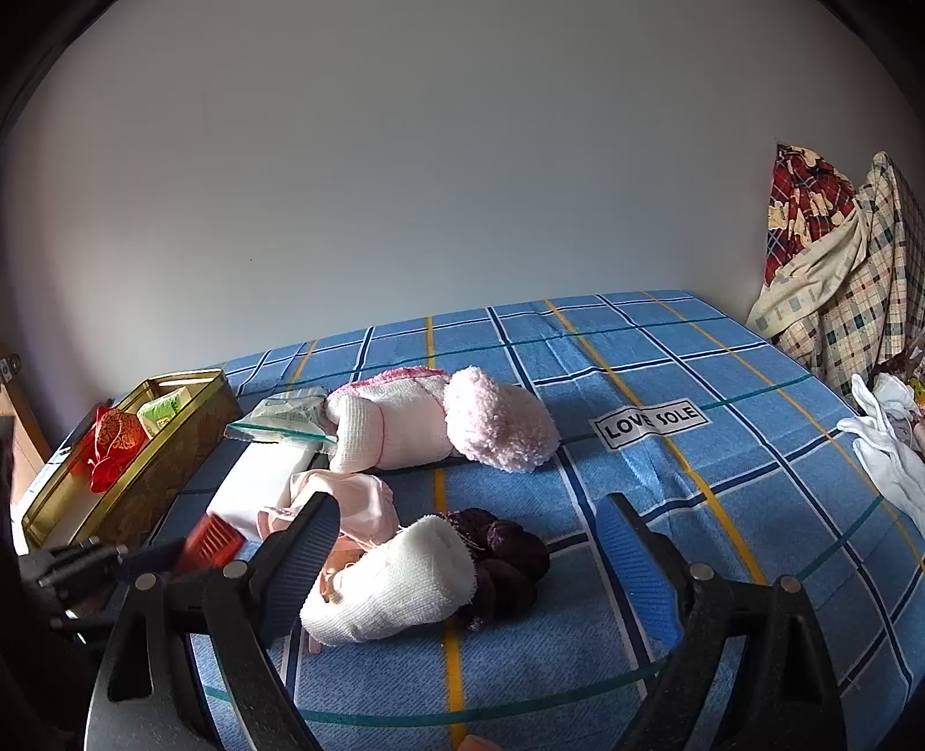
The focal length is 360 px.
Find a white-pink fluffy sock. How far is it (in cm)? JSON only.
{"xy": [498, 428], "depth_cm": 18.8}
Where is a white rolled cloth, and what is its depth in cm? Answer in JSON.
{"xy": [393, 584], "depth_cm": 10.7}
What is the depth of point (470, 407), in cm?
19.6
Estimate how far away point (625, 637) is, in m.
0.12
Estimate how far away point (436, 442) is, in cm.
21.5
